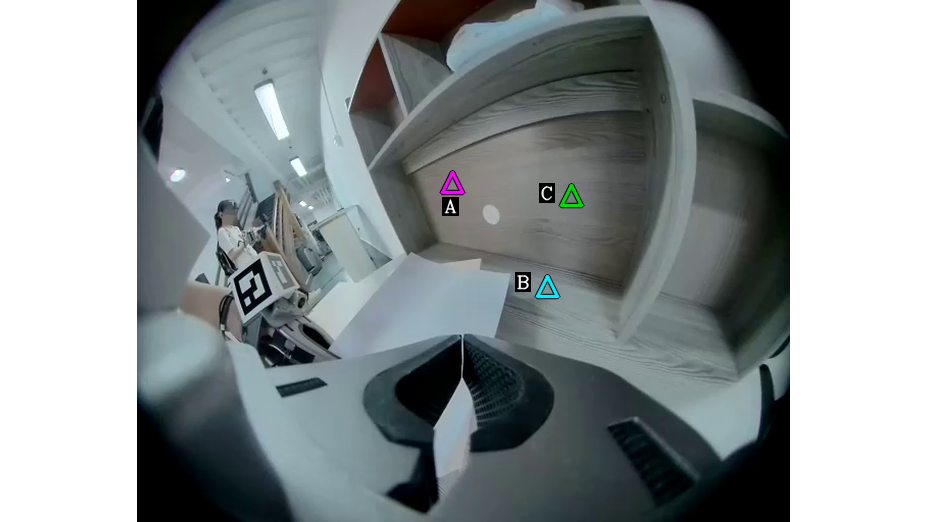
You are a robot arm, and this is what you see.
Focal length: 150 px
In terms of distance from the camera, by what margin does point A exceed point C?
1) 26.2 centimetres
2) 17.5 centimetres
2
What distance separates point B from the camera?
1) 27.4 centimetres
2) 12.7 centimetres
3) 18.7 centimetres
1
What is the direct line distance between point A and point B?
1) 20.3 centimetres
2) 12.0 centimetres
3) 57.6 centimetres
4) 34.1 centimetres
4
